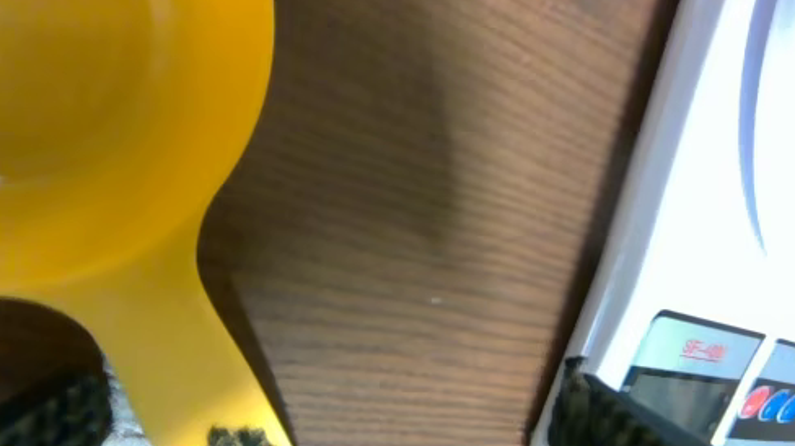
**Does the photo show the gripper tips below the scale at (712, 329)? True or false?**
True

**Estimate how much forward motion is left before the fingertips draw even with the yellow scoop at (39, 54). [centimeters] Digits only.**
1.7

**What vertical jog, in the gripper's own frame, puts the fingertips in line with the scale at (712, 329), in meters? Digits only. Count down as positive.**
0.026

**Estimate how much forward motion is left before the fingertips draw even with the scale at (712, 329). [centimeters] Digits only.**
5.5

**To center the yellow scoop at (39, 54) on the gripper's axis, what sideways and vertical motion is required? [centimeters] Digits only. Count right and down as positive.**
-4.6, -5.8

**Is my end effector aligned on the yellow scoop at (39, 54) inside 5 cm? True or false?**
False

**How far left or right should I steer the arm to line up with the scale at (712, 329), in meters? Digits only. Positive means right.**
0.114

